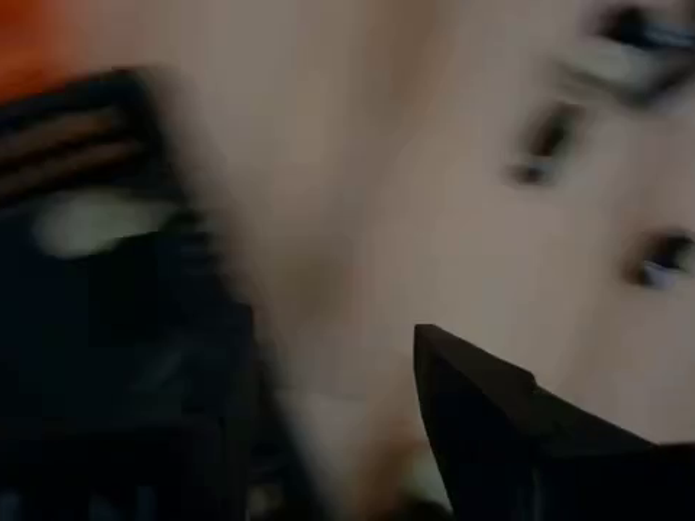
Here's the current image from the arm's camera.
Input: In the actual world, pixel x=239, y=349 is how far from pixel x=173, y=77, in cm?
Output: 12.0 centimeters
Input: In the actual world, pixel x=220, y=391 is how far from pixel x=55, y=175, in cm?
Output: 11.4 centimeters
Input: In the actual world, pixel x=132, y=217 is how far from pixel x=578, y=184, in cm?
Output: 18.6 centimeters
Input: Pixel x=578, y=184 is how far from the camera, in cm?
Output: 21.2 centimeters
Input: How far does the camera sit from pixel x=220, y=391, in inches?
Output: 2.8 inches
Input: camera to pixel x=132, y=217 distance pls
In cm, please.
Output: 16.0 centimeters
